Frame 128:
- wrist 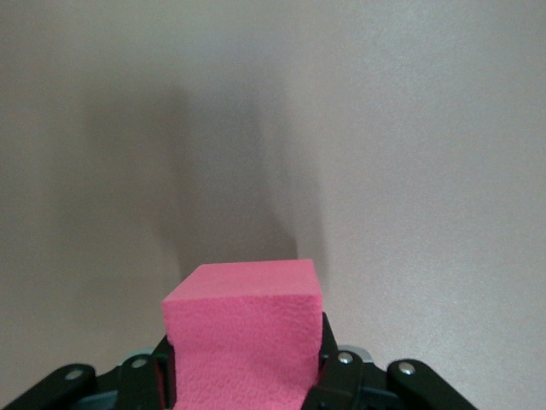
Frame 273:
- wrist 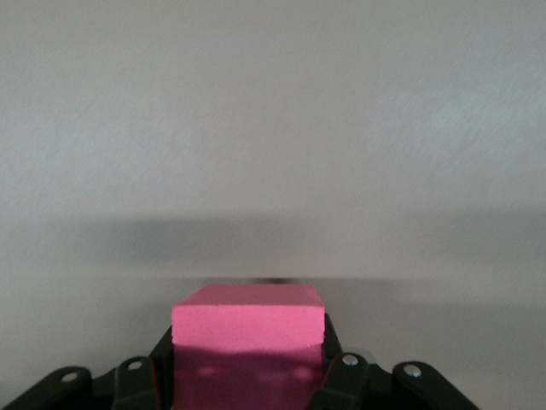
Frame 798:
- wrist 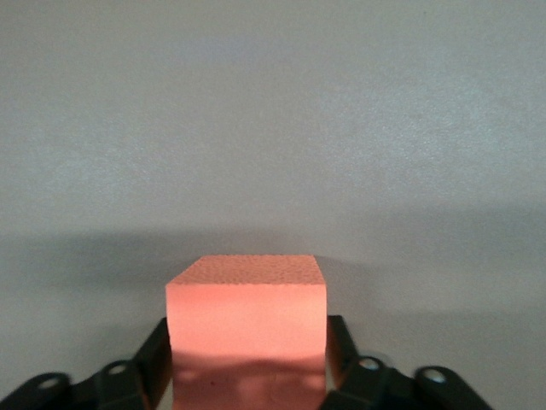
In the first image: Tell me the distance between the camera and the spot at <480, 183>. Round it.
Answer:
20 cm
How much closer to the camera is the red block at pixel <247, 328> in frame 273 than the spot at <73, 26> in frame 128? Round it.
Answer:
11 cm
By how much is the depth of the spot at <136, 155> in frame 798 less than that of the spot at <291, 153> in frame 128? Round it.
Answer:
3 cm
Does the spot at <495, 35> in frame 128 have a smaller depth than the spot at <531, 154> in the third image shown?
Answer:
no
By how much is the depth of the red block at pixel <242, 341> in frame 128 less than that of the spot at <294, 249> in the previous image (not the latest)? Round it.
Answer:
9 cm
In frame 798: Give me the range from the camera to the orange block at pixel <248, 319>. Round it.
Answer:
12 cm
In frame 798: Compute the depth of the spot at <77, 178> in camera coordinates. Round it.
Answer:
18 cm
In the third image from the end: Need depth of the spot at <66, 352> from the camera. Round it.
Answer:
22 cm
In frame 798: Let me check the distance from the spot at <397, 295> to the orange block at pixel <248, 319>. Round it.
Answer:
10 cm
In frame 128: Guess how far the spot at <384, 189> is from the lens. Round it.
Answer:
20 cm
